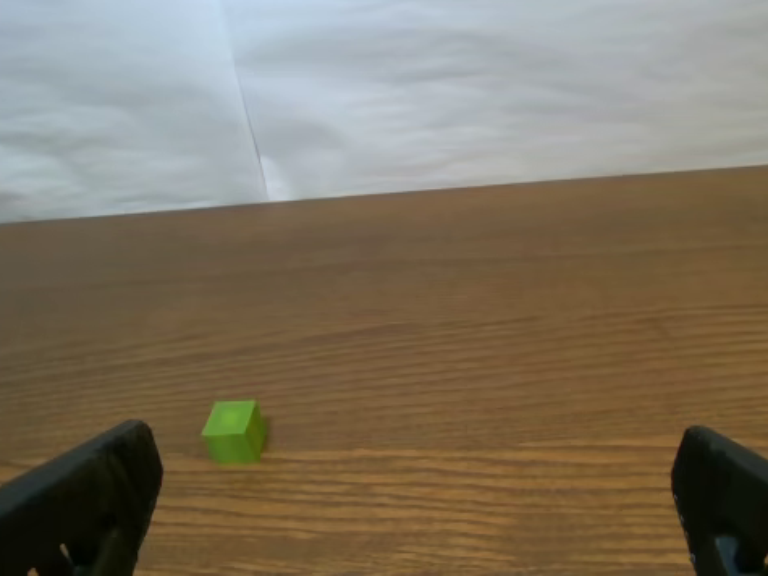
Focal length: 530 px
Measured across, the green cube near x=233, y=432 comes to 3.6 cm.
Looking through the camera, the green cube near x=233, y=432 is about 30.3 cm away.
